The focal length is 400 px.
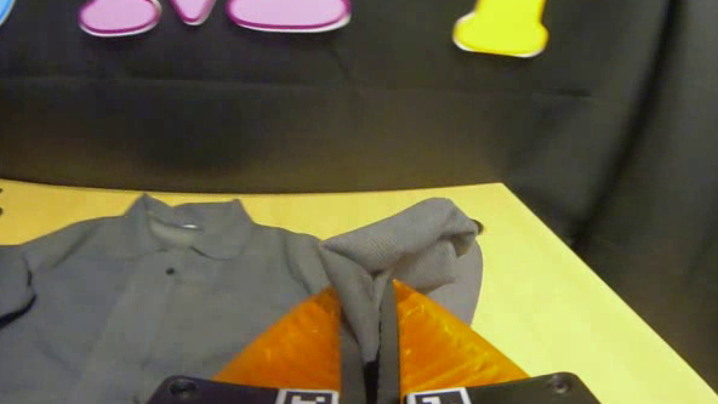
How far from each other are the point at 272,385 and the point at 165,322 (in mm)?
395

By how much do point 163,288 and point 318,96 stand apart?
37.6 centimetres

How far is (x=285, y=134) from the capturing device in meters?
0.582

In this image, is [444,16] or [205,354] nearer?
[205,354]

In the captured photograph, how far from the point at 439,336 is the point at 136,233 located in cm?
55.3

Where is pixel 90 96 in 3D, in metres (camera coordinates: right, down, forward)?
(-0.411, -0.156, 0.469)

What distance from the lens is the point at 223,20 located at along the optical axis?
426 mm

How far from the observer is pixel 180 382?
0.074m

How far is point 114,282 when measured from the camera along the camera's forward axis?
0.444 m

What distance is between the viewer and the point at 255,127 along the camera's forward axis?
0.564 meters

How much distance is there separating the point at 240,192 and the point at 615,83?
2.437 feet

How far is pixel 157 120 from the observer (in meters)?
0.524

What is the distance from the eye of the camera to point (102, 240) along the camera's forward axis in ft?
1.641

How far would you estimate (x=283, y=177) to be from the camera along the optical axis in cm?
64.7

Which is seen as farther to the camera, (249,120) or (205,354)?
(249,120)

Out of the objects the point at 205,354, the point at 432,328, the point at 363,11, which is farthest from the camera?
the point at 363,11

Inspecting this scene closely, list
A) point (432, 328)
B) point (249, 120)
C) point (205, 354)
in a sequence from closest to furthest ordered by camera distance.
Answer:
1. point (432, 328)
2. point (205, 354)
3. point (249, 120)

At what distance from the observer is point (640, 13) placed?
1.673ft

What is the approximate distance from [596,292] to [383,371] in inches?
20.39

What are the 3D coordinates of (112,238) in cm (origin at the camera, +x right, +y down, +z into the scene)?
(-37.1, 8.4, 50.9)

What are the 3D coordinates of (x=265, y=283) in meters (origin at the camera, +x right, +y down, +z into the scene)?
(-0.120, 0.124, 0.491)

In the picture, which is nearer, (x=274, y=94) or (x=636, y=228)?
(x=274, y=94)

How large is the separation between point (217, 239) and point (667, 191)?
0.802m
